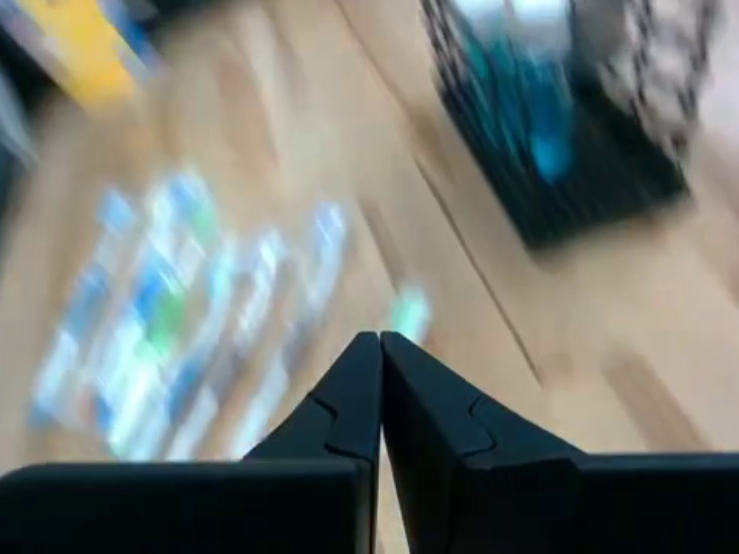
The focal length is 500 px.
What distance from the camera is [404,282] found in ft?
0.931

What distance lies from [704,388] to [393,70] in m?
0.295

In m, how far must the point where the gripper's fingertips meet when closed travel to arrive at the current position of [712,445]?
0.170

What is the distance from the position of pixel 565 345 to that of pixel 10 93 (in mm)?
638

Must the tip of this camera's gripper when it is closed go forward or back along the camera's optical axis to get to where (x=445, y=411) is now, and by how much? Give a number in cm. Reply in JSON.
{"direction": "back", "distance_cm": 3.8}

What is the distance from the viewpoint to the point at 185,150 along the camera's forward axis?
16.58 inches

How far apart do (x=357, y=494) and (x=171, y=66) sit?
575mm

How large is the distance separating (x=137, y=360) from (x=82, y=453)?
6.0cm

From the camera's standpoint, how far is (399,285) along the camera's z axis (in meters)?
0.283

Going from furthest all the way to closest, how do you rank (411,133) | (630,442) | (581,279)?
1. (411,133)
2. (581,279)
3. (630,442)

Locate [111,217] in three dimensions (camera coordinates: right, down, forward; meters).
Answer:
(-0.213, -0.049, 0.401)

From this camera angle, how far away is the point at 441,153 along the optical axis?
325mm

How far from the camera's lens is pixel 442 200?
1.001 ft

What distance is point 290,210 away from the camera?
33.9cm

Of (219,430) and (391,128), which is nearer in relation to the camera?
(219,430)

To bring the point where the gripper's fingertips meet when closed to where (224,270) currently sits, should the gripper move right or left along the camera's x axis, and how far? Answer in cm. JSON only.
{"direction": "left", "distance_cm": 10.0}

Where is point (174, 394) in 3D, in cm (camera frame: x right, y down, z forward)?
(-11.4, 6.8, 28.6)

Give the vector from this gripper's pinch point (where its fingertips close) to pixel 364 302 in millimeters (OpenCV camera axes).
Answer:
(-7, -3, 175)

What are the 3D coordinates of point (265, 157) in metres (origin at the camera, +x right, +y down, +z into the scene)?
(-0.080, -0.092, 0.381)

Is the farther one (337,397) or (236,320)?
(236,320)

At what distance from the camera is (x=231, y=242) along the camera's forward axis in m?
0.339

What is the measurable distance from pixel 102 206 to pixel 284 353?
0.247 meters

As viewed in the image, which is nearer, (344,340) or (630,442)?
(630,442)

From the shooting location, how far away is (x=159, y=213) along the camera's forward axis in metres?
0.384

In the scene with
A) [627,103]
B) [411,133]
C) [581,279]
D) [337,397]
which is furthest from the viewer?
[411,133]

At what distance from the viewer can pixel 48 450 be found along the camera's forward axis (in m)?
0.292

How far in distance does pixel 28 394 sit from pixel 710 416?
0.383 metres
